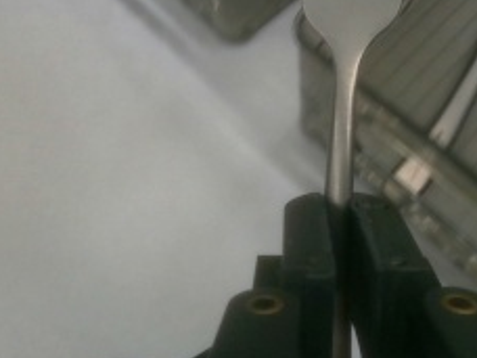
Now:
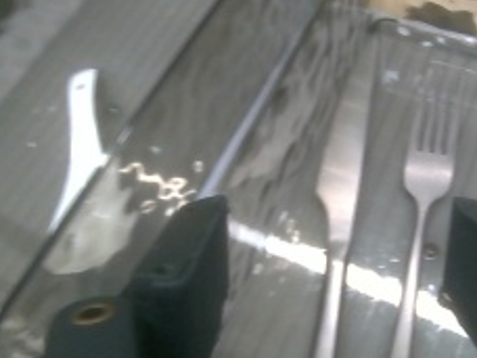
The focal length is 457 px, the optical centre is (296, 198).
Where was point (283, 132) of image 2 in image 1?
out of view
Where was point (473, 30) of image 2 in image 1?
out of view
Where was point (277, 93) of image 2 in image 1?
out of view
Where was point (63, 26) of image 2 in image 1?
out of view
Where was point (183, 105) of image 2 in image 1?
out of view
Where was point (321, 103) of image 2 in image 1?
out of view
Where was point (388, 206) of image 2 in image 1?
out of view
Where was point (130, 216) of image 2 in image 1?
out of view
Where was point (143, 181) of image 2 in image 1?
out of view
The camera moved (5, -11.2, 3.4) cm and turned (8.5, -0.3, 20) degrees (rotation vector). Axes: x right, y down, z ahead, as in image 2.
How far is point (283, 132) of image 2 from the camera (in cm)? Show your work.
Match in image 1: out of view, so can't triangulate
Depth by eye: about 19.2 cm
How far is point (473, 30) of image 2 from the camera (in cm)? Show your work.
Match in image 1: out of view, so can't triangulate
Depth by eye: about 25.3 cm
